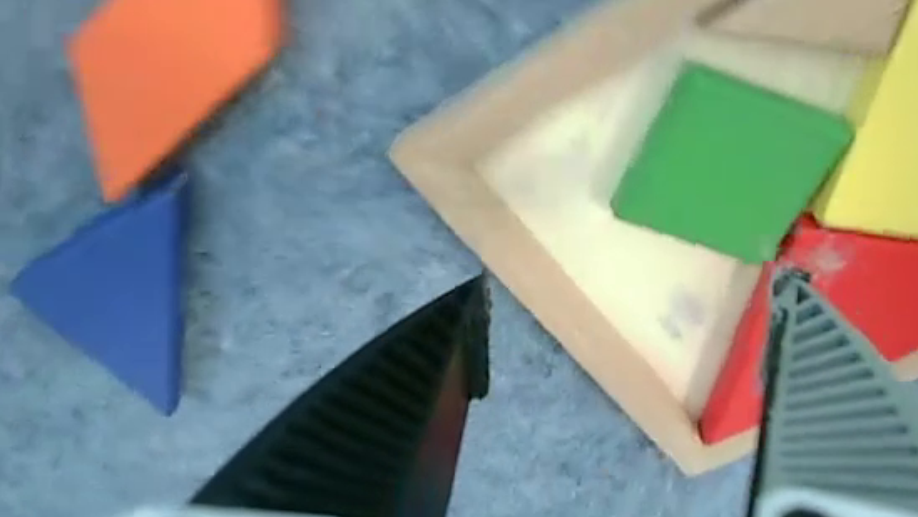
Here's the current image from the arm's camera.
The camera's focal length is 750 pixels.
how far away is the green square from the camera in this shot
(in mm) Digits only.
145
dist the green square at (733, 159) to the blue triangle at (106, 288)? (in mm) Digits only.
132
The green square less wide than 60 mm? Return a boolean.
true
